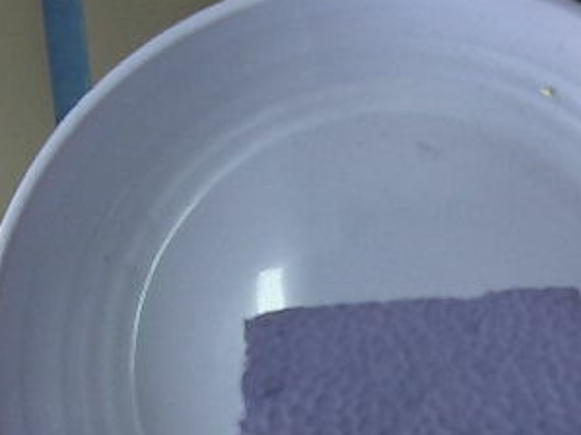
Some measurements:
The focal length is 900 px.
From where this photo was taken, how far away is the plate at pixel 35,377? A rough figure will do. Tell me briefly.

In this image, the depth of the plate at pixel 35,377 is roughly 224 mm.

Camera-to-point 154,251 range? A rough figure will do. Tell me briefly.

From where the picture was taken, point 154,251 is about 228 mm away.

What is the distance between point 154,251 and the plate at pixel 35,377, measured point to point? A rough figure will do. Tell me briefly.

A straight line from point 154,251 to the plate at pixel 35,377 would be 42 mm long.

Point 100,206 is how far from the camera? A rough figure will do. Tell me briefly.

In this image, the depth of point 100,206 is roughly 219 mm.

